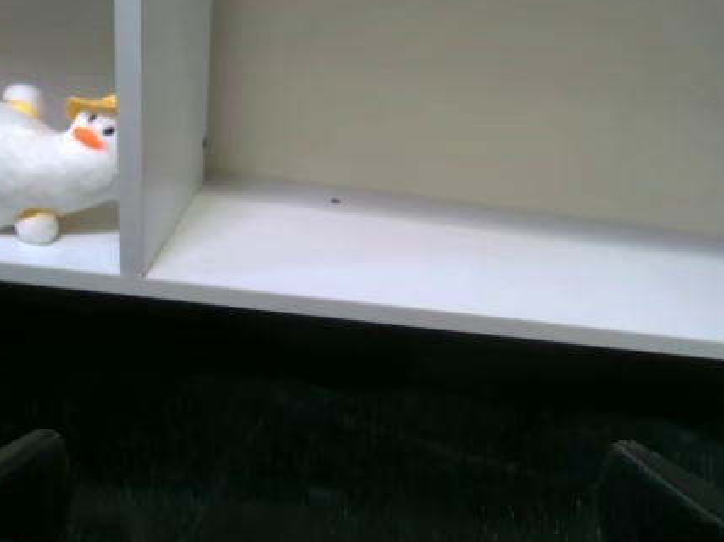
The white duck plush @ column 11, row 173 is positioned to the gripper's left.
Looking through the camera, the white duck plush is about 29.6 cm away.
